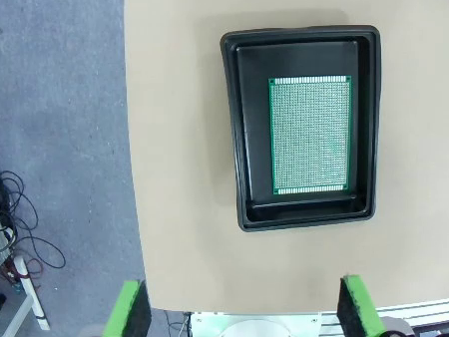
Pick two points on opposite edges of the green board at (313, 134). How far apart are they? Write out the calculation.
Physical size ≈ 8.1 cm
Edges: (270, 136), (350, 133)
Apparent size = √((350 - 270)² + (136 - 133)²) = 80 px
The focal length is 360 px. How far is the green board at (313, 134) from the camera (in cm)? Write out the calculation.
Distance = focal length × physical size / apparent size = 360 × 8.1 / 80 = 36.5 cm
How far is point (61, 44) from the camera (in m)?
1.13
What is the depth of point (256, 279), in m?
0.42
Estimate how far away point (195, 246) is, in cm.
40.3
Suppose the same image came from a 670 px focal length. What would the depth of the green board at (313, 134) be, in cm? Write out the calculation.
Distance = focal length × physical size / apparent size = 670 × 8.1 / 80 = 67.8 cm
